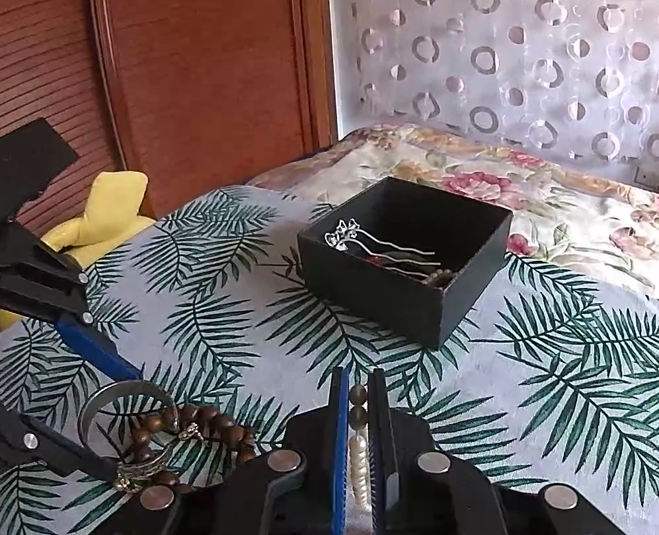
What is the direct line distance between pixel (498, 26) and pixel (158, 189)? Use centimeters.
170 cm
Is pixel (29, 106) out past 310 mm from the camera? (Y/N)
Y
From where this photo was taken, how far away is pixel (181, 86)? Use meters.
0.96 m
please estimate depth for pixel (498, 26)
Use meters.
1.61 m
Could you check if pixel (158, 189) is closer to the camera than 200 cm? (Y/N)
Y
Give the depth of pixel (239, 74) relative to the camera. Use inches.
44 in
